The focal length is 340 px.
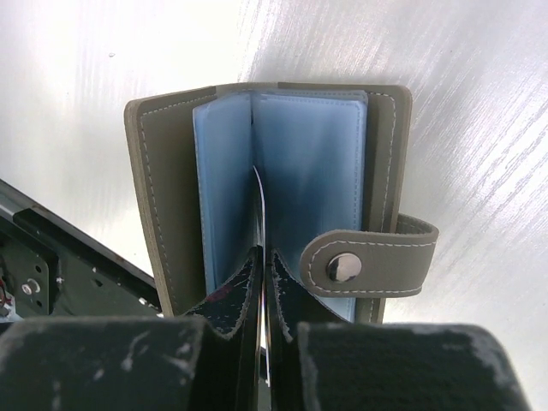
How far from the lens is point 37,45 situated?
186 millimetres

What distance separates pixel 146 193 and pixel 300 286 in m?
0.051

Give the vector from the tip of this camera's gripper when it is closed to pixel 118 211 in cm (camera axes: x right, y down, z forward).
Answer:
(-9.5, -1.8, 6.4)

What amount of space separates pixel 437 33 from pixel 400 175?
5.3 cm

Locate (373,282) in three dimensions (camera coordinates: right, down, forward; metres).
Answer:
(0.028, 0.021, 0.096)

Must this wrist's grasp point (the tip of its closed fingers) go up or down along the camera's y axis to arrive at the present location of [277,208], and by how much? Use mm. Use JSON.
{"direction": "up", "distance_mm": 20}

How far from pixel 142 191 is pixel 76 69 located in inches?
5.41

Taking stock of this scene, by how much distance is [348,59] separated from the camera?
129mm

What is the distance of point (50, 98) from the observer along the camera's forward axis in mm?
198

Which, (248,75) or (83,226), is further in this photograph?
(83,226)

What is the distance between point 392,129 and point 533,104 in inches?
2.14

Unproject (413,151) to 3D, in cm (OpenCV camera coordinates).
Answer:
(5.5, -2.3, 13.2)

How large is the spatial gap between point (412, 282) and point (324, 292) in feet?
0.092

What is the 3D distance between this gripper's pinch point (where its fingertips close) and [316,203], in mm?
41

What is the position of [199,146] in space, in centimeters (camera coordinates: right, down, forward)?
(-2.0, -1.6, 9.0)

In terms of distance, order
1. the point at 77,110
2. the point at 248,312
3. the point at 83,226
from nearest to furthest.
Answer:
1. the point at 248,312
2. the point at 77,110
3. the point at 83,226

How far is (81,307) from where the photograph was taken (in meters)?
0.271

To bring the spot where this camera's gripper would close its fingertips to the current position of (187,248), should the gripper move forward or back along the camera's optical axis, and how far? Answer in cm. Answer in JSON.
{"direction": "back", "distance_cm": 4.0}

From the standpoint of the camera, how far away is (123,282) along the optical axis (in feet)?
0.783

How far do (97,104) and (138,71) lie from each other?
3.7cm

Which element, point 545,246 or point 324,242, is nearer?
point 324,242

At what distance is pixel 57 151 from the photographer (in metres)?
0.213

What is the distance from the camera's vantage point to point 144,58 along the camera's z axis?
0.536ft

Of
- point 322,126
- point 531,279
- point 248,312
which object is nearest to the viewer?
point 248,312

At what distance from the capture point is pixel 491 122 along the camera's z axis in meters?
0.119

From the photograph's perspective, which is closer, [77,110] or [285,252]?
[285,252]

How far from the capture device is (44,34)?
18.1 centimetres
